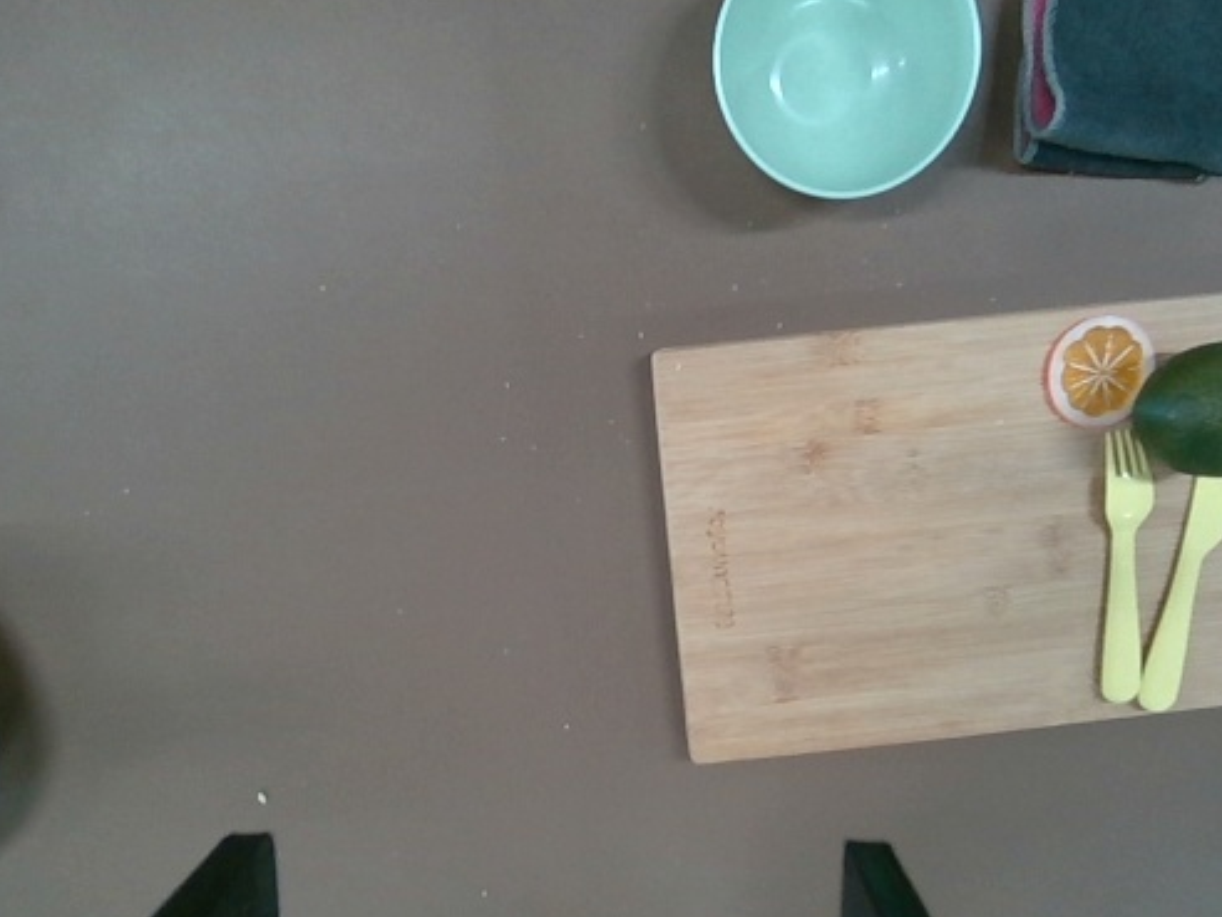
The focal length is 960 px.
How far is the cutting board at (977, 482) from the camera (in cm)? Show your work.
Physical size ≈ 23.6 cm
Opposite edges: (961, 321), (1003, 729)
Size in pixels = √((1003 - 961)² + (729 - 321)²) = 410 px
Distance = focal length · physical size / size in pixels = 960 · 23.6 / 410 = 55.3 cm
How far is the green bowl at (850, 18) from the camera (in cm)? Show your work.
Physical size ≈ 11.9 cm
Opposite edges: (714, 55), (979, 55)
Size in pixels = 979 - 714 = 265 px
Distance = focal length · physical size / size in pixels = 960 · 11.9 / 265 = 43.1 cm
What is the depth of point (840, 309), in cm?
50.5
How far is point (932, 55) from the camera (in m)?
0.443
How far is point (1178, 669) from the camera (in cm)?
54.0
